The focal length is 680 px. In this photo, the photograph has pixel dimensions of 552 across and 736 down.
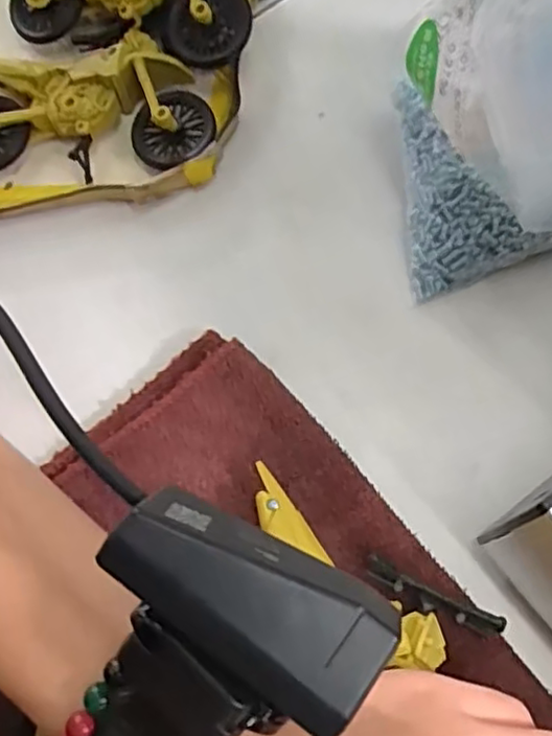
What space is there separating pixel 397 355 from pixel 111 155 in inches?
6.50

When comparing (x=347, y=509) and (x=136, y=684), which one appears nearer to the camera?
(x=136, y=684)

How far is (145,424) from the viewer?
273mm

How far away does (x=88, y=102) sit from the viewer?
0.315m

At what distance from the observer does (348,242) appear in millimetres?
303

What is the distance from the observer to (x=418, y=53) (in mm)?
244

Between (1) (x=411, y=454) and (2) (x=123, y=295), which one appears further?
(2) (x=123, y=295)

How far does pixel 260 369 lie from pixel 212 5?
0.550 feet

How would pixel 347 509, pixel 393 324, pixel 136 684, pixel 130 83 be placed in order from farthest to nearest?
pixel 130 83 > pixel 393 324 > pixel 347 509 > pixel 136 684

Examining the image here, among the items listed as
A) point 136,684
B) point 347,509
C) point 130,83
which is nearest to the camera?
point 136,684

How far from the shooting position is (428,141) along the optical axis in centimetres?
28.3

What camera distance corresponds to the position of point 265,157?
0.323 m

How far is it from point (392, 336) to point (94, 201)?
0.490 ft

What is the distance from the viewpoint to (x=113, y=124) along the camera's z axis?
0.329 m

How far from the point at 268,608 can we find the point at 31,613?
7.7cm

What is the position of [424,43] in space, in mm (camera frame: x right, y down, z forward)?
(51, -111, 242)

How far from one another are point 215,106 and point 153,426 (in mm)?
165

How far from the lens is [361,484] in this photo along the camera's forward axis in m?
0.259

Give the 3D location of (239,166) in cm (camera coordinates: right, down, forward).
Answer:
(-1.7, -9.3, 32.2)

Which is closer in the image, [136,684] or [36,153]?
[136,684]

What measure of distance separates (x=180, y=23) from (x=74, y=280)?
125mm

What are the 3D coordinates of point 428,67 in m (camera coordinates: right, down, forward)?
(0.052, -0.103, 0.243)

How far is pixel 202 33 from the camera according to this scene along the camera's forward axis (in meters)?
0.317
